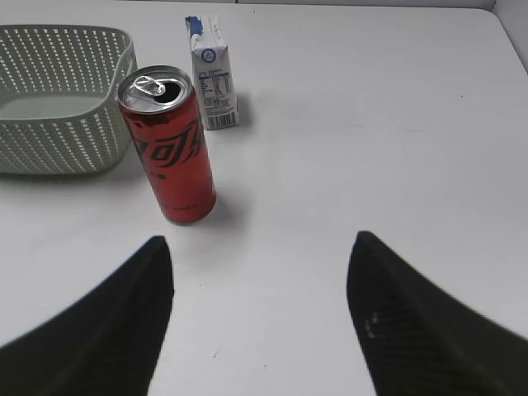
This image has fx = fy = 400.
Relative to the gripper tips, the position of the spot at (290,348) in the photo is lower.
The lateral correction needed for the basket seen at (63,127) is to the left.
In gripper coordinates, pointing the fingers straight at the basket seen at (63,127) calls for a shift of 6.6 in left and 1.1 in down.
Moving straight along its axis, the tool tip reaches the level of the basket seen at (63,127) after 9.7 in.
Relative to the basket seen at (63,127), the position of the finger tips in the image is lower.
